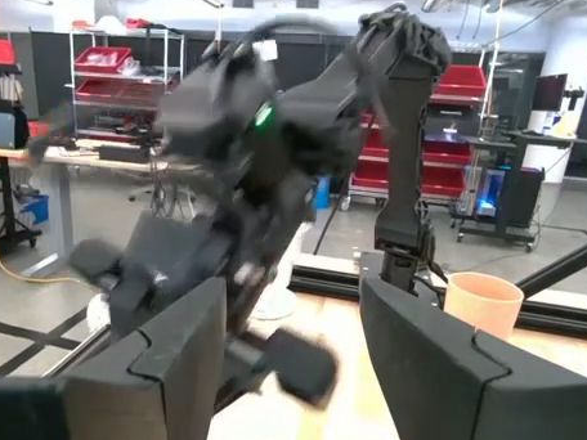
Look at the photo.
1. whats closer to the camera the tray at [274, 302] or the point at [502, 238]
tray at [274, 302]
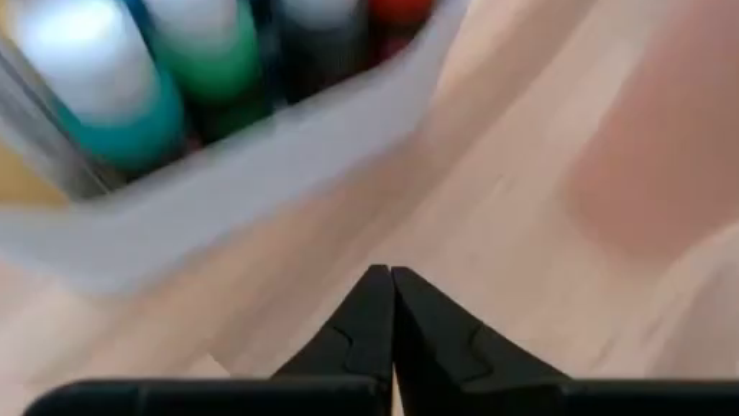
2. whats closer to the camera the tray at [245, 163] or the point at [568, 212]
tray at [245, 163]
